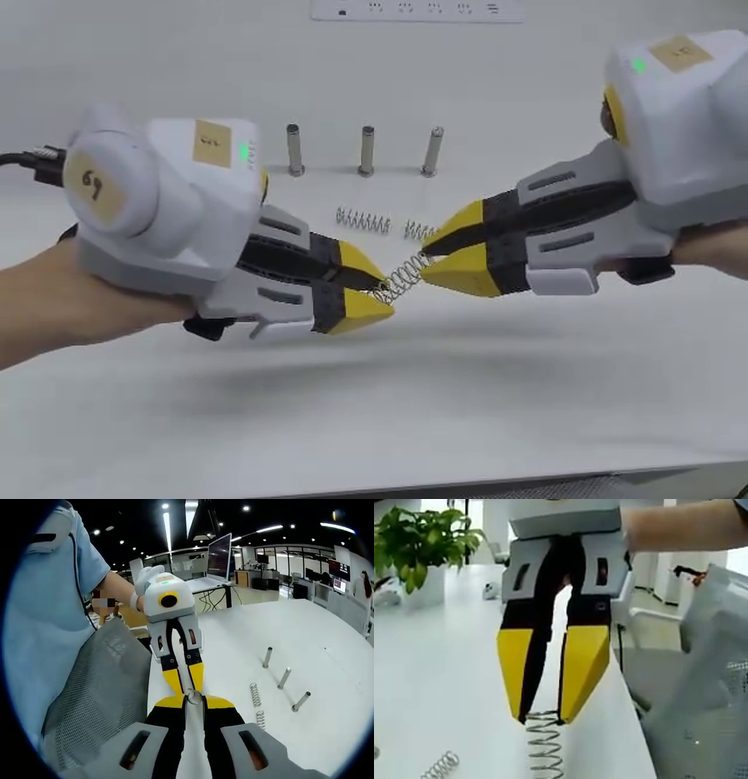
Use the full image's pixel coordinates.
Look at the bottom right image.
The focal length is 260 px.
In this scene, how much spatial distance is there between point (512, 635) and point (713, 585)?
1.228 metres

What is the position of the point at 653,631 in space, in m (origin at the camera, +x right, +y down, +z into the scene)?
(1.098, -0.114, 2.930)

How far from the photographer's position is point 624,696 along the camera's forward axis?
0.341m

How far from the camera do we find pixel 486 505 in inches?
190.95

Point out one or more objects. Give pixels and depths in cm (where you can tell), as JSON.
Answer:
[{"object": "spring", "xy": [549, 762]}, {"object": "potted plant", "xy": [420, 541], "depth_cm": 60.6}]

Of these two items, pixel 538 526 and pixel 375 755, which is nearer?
pixel 538 526

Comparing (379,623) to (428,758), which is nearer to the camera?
(428,758)

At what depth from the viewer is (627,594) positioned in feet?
0.466

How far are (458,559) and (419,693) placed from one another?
567mm

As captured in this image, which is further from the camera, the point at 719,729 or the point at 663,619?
the point at 663,619

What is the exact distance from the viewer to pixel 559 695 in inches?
4.51

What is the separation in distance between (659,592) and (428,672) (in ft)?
16.000

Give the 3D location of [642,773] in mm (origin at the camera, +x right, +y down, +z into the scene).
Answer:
(81, 128, 216)

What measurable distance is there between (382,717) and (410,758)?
91mm

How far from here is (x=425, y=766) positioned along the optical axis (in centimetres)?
20.0

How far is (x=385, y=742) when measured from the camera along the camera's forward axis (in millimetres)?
217

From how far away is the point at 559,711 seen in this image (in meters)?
0.112

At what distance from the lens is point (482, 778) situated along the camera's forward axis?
19.8cm
